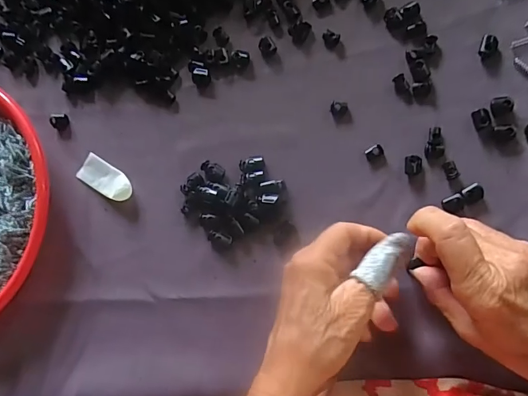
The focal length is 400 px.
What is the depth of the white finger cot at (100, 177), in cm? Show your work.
Opposite edges: (83, 164), (131, 195)
Real size ≈ 5.1 cm
Size in the image = √((131 - 83)² + (195 - 164)²) = 57 px
Distance from the camera = focal length × real size / size in the image = 400 × 5.1 / 57 = 35.8 cm
